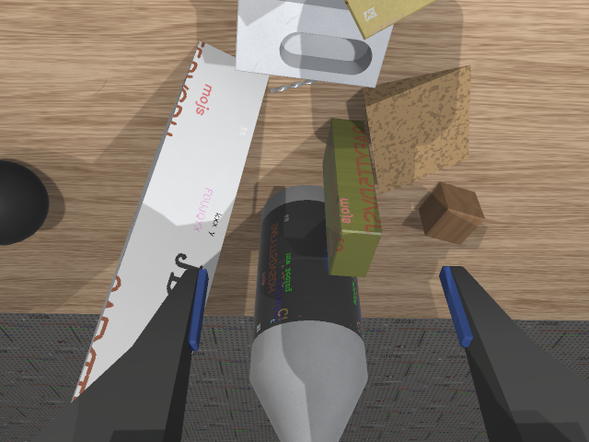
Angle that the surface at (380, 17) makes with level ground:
0 degrees
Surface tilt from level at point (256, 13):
0 degrees
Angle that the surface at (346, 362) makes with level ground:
63 degrees
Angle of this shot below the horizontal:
43 degrees
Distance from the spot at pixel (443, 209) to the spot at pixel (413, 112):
0.07 meters
